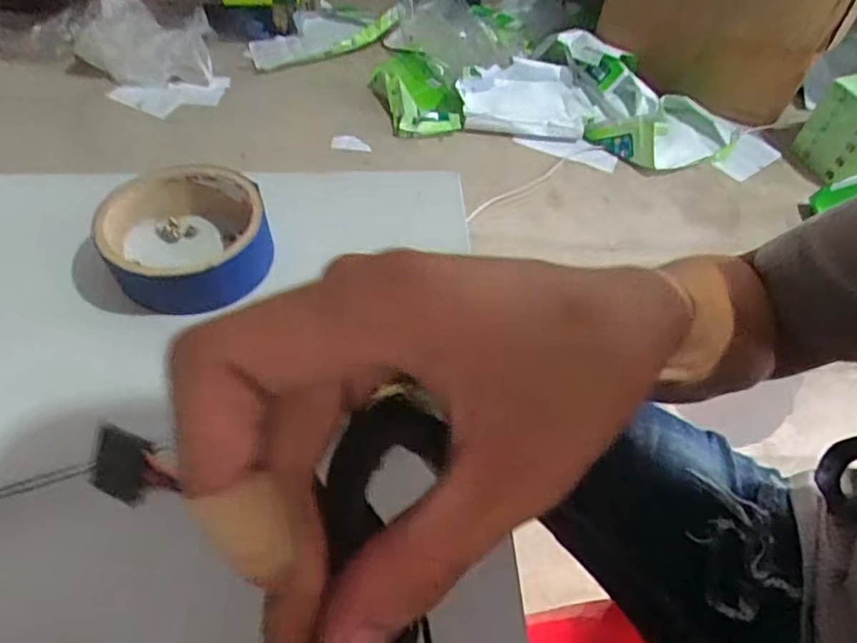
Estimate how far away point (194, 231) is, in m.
0.300
